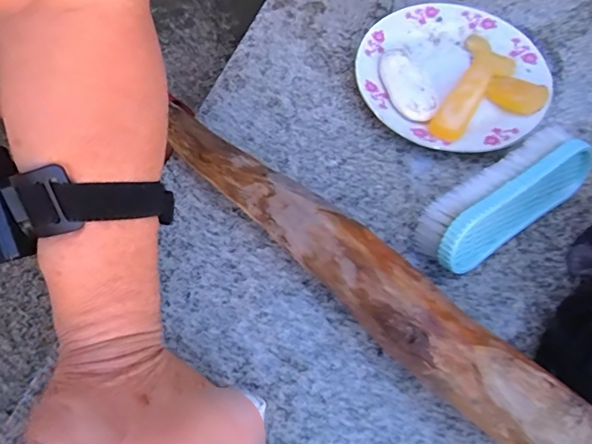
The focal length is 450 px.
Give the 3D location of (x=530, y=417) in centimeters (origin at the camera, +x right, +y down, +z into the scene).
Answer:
(13.1, 10.9, 25.0)

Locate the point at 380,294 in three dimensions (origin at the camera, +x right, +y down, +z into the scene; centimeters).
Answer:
(5.3, 4.5, 28.2)

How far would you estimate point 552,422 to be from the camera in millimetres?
248

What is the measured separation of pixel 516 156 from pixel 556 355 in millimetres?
151

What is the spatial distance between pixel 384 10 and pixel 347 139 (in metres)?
0.17

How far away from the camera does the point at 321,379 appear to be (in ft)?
1.02

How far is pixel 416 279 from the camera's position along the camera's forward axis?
288 mm

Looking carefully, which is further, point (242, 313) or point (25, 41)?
point (242, 313)

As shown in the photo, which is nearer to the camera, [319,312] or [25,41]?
[25,41]

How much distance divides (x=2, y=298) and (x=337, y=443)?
32.1 cm

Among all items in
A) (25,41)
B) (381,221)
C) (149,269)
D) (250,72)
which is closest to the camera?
(25,41)

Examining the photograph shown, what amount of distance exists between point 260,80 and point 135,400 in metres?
0.30

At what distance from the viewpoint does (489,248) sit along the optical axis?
0.35 m

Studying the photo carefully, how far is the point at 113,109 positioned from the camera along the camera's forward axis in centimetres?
23.9

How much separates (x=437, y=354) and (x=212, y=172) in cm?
20.7

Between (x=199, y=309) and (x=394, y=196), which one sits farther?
(x=394, y=196)

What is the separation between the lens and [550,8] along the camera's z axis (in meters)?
0.48

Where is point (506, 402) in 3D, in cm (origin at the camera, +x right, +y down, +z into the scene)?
(11.9, 10.2, 25.3)

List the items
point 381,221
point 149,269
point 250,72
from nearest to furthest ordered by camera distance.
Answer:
1. point 149,269
2. point 381,221
3. point 250,72

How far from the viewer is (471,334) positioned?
27.0 centimetres

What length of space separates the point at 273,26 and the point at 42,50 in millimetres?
281

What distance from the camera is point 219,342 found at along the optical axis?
32.1cm

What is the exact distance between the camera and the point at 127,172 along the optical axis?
0.815 feet
